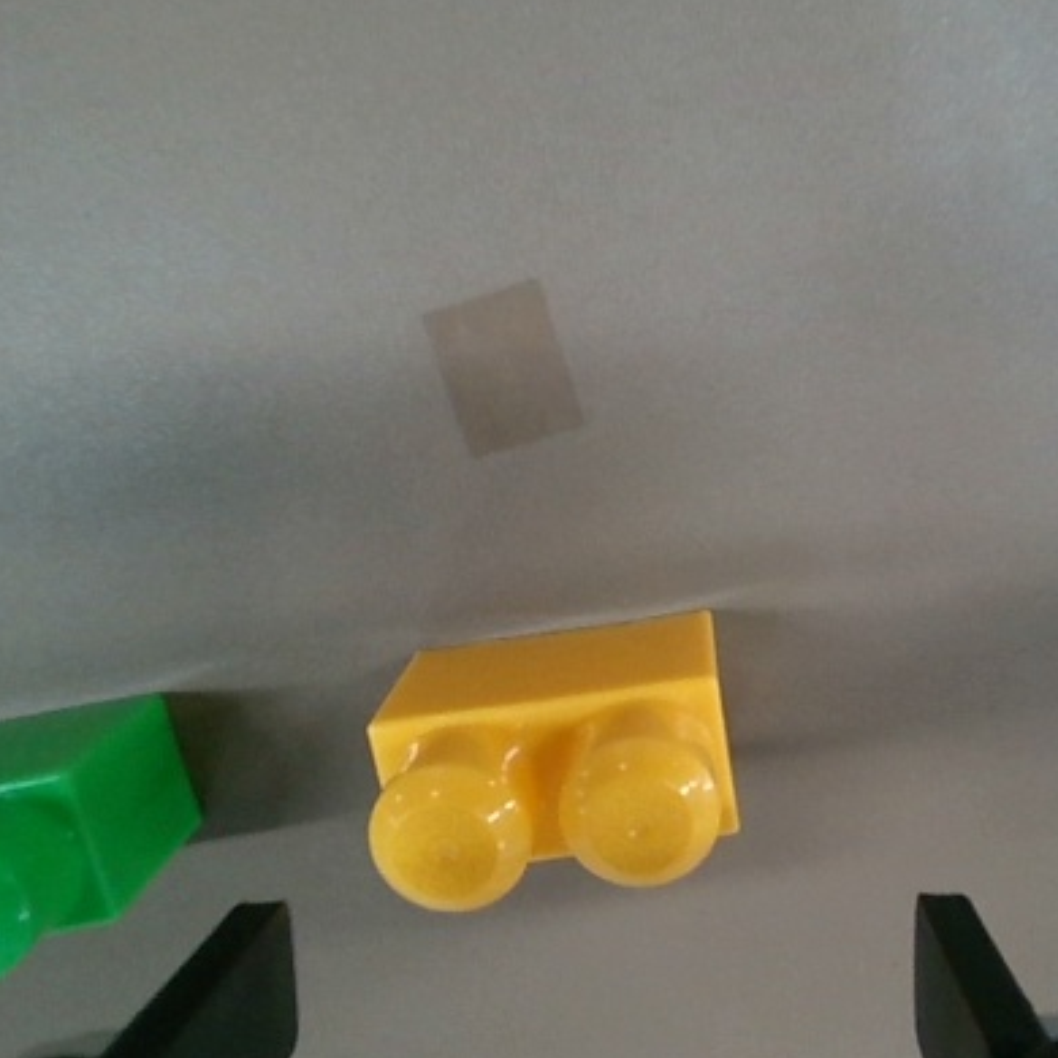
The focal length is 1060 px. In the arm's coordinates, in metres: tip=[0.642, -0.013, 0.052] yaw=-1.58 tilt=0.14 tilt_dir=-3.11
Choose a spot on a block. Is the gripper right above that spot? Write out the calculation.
Block: at (524, 752)
Where the gripper would land: (612, 891)
Gap right in the picture ≈ -0.015 m
Gap up in the picture ≈ 0.017 m
Picture right, in the arm's axes = (cos(yaw), sin(yaw)) = (cos(-1.58), sin(-1.58)) = (-0.009, -1.000)
Picture up, in the arm's axes = (-sin(yaw), cos(yaw)) = (1.000, -0.009)
Move = gap right × picture right + gap up × picture up = -0.015 × (-0.009, -1.000) + 0.017 × (1.000, -0.009) = (0.017, 0.015) m
Target = tip + move = (0.642, -0.013) + (0.017, 0.015) = (0.659, 0.002) m
Length of the move = √(0.017² + 0.015²) = 0.023 m
Lined up (within 0.02 m)? 0.023 ≥ 0.02, so no
